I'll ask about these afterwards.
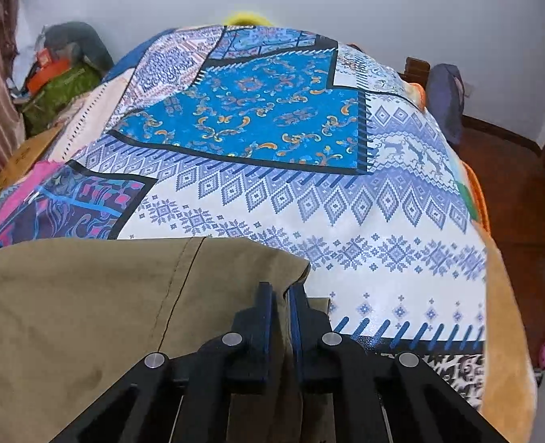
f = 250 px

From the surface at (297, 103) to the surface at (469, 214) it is 18.9 cm.
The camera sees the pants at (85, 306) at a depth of 10.0 cm.
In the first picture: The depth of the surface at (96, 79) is 113.8 cm.
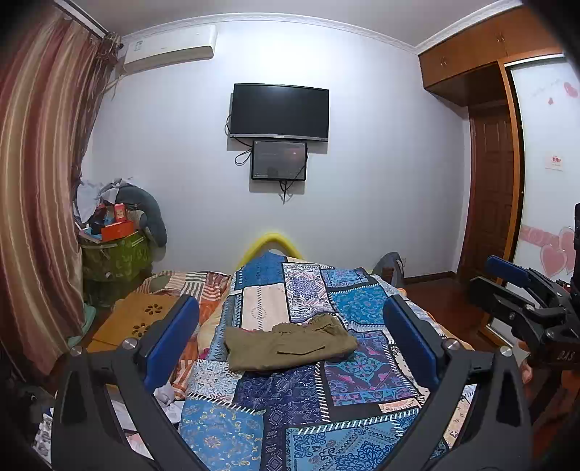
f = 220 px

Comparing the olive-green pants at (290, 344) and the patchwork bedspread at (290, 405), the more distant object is the olive-green pants.
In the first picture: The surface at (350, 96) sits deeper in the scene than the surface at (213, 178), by 5.0 cm.
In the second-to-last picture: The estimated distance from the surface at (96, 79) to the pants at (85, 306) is 179.5 cm.
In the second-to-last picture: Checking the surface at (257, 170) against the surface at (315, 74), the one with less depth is the surface at (257, 170).
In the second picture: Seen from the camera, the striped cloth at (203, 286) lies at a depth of 105.4 cm.
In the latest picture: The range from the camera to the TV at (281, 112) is 147.8 cm.
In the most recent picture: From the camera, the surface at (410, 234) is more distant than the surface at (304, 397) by 161.2 cm.
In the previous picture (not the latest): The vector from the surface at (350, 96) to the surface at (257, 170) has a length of 13.9 cm.
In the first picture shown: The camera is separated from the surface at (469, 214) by 13.8 cm.
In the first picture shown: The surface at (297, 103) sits 23.3 cm from the camera.
